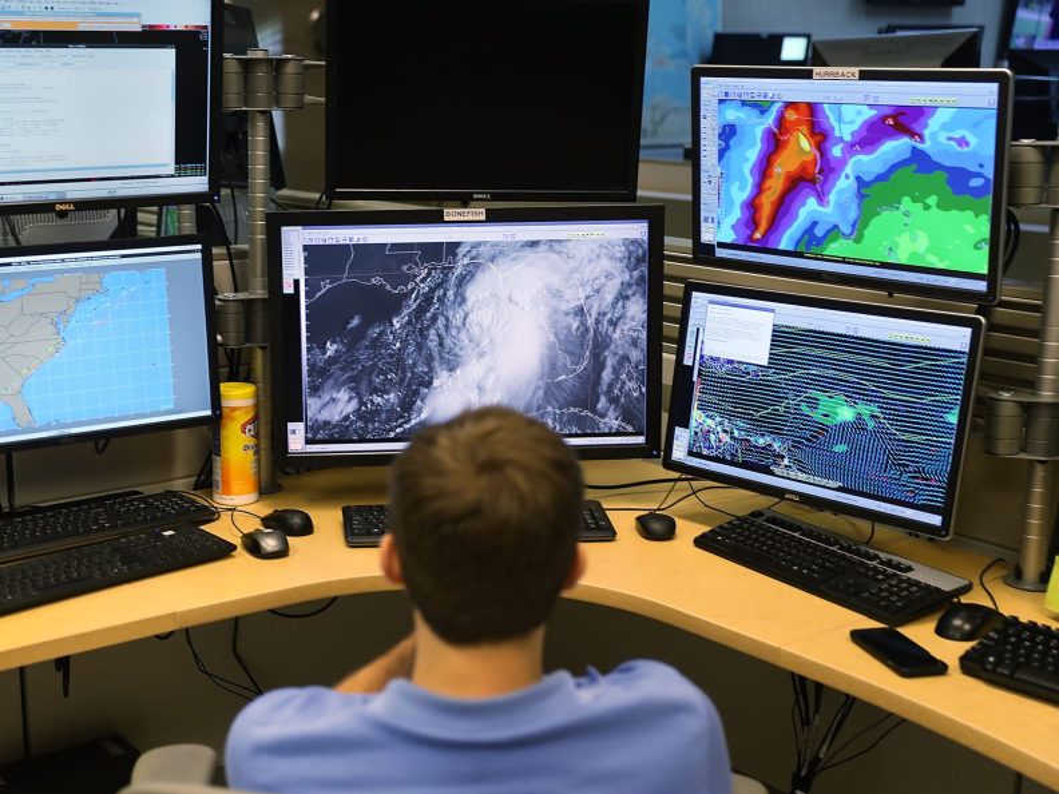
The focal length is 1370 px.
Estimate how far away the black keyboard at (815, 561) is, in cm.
196.8
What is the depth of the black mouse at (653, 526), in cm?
214.6
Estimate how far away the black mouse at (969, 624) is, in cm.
178.8
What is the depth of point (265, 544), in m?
2.051
